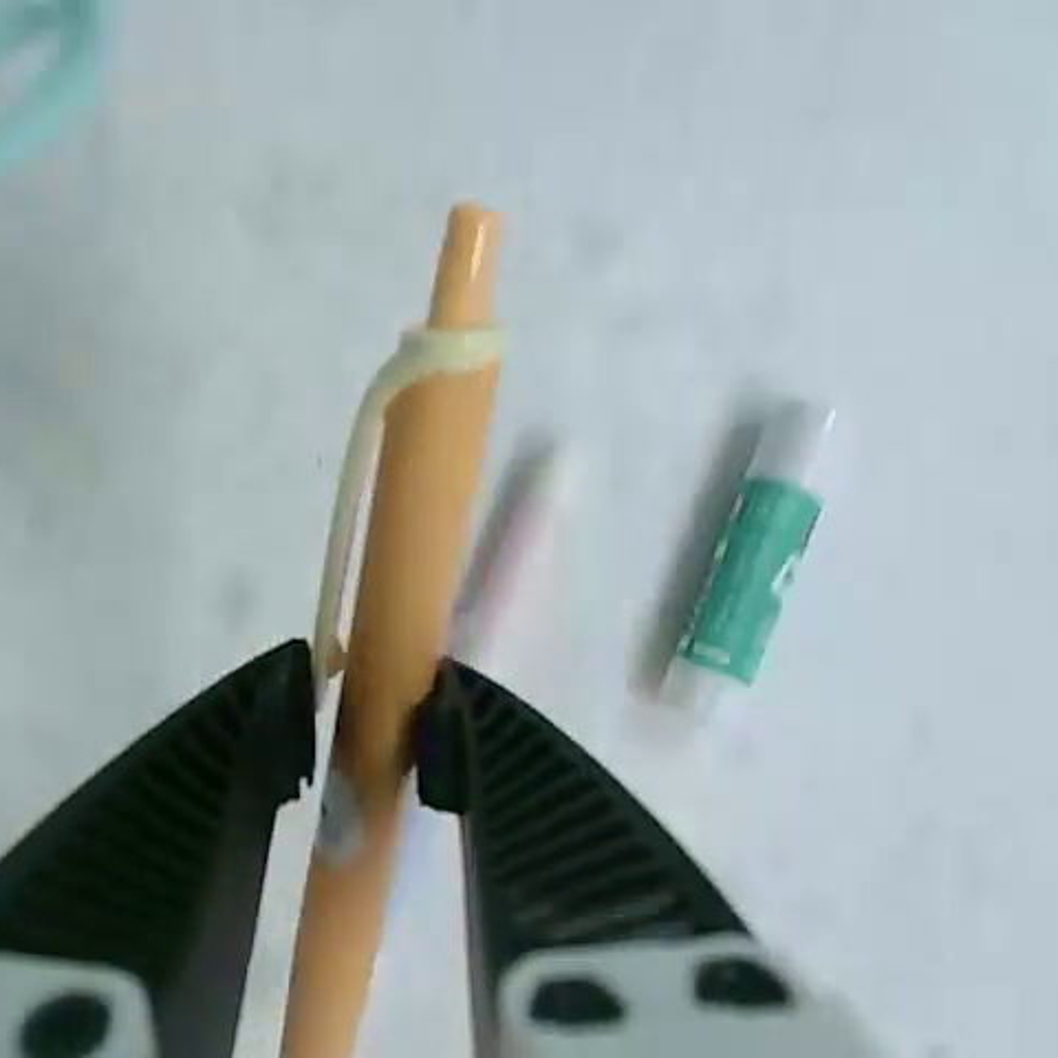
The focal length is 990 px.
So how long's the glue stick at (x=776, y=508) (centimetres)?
7.9
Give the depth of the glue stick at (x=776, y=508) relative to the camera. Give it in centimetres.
22.8
